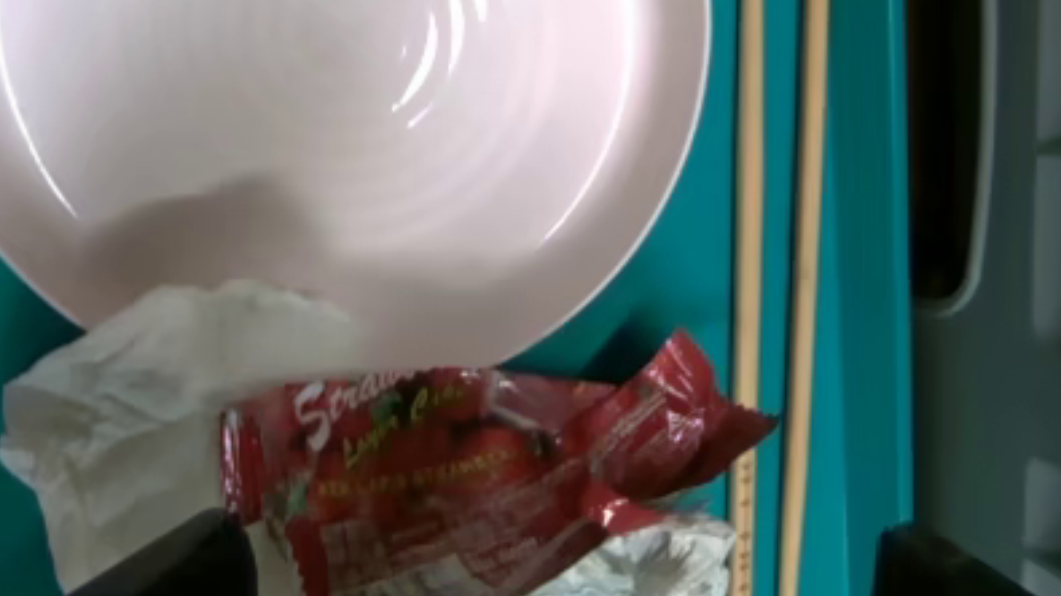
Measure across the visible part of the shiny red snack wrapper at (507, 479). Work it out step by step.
Actual size ≈ 5.7 cm
Endpoints: (460, 367), (549, 578)
Apparent size = √((549 - 460)² + (578 - 367)²) = 229 px
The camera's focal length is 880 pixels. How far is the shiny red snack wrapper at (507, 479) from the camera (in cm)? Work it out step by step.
Distance from the camera = focal length × actual size / apparent size = 880 × 5.7 / 229 = 21.9 cm
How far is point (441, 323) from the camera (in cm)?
23.4
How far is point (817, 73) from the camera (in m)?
0.251
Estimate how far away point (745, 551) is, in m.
0.277
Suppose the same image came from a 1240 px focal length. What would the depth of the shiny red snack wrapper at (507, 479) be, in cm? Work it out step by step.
Distance from the camera = focal length × actual size / apparent size = 1240 × 5.7 / 229 = 30.9 cm
